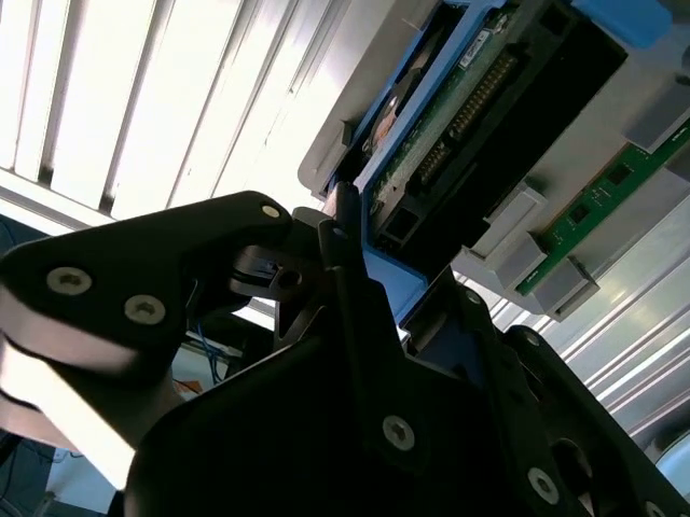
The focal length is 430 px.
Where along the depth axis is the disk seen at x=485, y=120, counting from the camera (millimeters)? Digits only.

101

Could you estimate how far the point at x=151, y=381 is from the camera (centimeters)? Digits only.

6.8

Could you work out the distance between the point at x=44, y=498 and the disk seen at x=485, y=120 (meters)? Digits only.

2.470

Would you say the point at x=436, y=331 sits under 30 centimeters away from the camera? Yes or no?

yes

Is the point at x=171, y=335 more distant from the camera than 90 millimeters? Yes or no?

no

